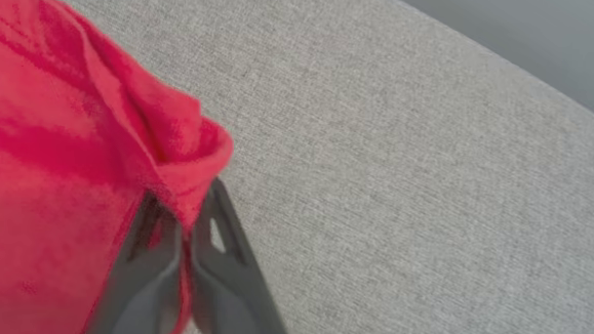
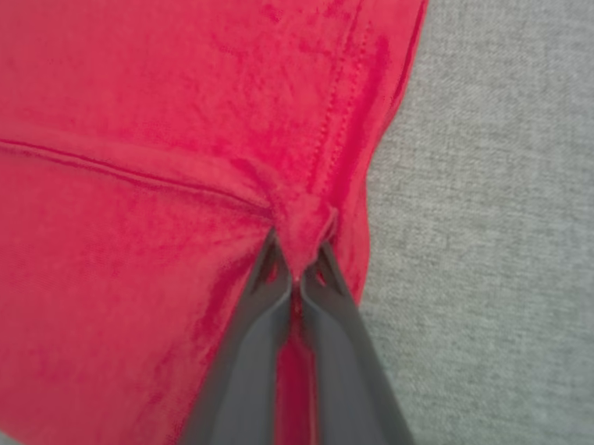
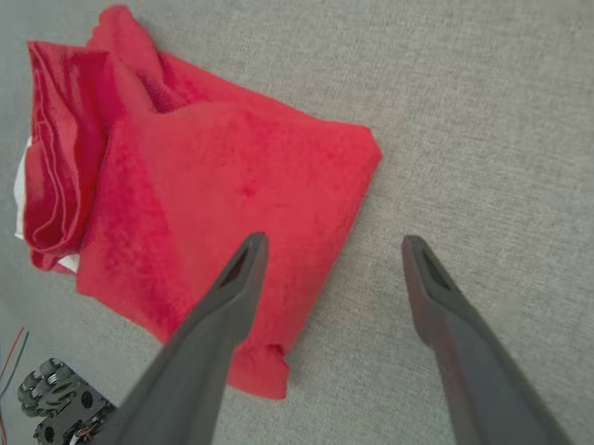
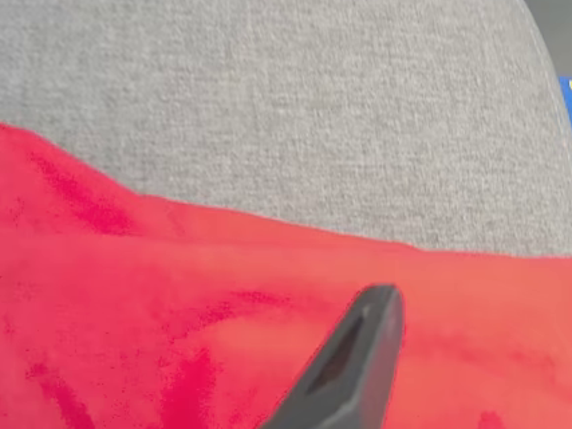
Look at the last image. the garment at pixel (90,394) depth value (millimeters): 178
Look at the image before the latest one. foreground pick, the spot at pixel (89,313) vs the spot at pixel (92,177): spot at pixel (92,177)
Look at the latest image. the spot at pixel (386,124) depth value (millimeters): 268
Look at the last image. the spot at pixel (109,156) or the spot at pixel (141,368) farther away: spot at pixel (109,156)
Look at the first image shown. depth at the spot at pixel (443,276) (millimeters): 239
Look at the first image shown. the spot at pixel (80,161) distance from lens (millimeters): 173
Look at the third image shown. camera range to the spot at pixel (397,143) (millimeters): 164
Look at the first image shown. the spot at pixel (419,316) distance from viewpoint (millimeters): 229
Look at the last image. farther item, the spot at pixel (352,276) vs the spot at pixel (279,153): spot at pixel (279,153)
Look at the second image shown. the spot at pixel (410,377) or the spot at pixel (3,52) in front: spot at pixel (410,377)
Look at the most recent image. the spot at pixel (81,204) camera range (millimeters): 215
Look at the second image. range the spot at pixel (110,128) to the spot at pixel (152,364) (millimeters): 71
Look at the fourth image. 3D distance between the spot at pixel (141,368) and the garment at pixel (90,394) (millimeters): 12
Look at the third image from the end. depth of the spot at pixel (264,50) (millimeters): 115
